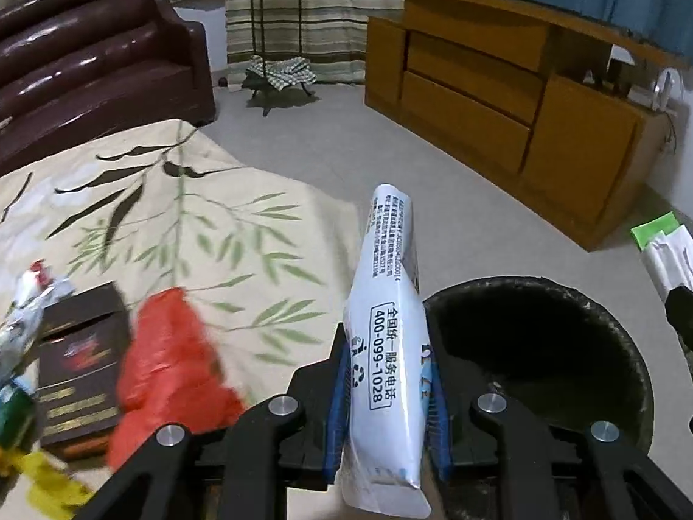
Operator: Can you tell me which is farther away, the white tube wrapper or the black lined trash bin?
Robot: The black lined trash bin.
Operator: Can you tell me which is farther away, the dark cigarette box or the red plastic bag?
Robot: The dark cigarette box.
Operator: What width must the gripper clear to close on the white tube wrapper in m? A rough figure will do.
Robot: 0.02 metres.
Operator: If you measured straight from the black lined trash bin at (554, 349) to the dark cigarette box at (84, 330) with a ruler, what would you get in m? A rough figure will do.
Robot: 0.41 metres.
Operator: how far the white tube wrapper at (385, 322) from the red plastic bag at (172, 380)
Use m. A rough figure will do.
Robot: 0.08 metres.
